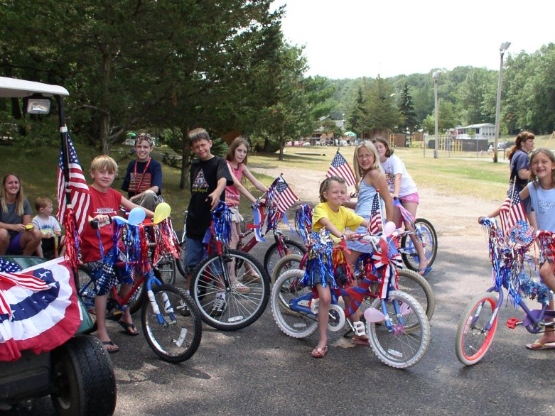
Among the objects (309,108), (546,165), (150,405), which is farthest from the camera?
(309,108)

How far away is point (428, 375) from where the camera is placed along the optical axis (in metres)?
4.79

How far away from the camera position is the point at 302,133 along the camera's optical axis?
141ft

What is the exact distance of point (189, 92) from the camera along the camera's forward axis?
13.5 meters

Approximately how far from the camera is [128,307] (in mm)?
5663

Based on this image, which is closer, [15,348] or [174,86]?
[15,348]

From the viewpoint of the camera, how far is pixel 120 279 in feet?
16.8

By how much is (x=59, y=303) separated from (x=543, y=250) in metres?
3.84

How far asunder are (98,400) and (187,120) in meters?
11.3

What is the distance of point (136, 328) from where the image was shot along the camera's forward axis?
5.84 meters

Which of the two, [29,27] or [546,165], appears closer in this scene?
[546,165]

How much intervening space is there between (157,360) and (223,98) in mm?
9649

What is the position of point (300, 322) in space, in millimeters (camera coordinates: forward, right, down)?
(5811, 228, 1157)

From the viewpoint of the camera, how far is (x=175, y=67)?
12543 mm

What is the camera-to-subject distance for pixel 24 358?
3505 millimetres

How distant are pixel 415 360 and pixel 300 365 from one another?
38.1 inches

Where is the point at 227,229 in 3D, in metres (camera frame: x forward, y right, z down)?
(6.00, -0.53, 0.23)

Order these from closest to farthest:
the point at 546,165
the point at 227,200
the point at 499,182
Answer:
the point at 546,165
the point at 227,200
the point at 499,182

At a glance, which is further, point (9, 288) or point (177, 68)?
point (177, 68)

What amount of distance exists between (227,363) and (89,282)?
148cm

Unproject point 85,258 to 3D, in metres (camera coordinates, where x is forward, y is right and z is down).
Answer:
(5.16, -1.73, 0.45)

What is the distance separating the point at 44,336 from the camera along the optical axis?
137 inches

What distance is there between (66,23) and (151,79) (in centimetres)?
240
